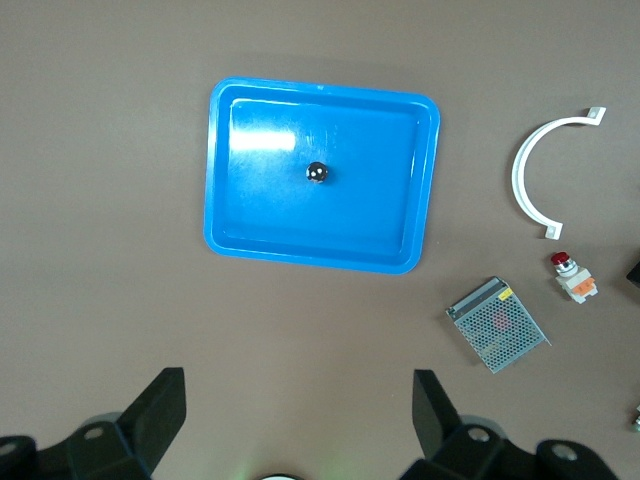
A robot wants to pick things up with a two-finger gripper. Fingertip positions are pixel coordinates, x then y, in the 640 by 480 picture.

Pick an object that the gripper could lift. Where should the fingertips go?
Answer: [[315, 188], [320, 155]]

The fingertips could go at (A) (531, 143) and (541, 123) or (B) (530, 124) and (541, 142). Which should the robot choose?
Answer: B

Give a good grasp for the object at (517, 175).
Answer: [[506, 159], [527, 164]]

